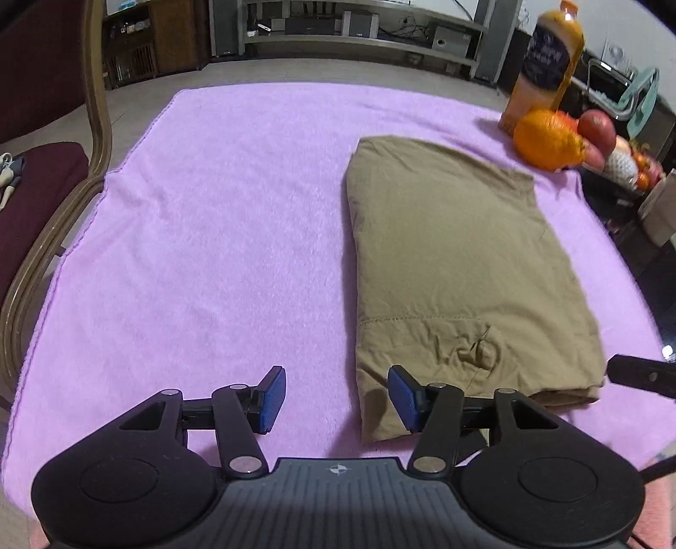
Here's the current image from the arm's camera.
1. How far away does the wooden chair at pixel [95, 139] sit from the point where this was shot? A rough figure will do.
291 mm.
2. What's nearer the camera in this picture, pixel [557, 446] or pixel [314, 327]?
Pixel [557, 446].
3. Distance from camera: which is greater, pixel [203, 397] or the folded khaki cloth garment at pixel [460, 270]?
The folded khaki cloth garment at pixel [460, 270].
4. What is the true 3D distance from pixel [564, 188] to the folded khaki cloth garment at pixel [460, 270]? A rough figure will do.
326 mm.
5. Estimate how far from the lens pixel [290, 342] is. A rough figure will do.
200 mm.
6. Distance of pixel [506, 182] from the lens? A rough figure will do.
277 mm.
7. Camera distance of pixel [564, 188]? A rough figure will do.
358 mm.
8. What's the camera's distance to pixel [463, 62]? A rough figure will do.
1625 mm.
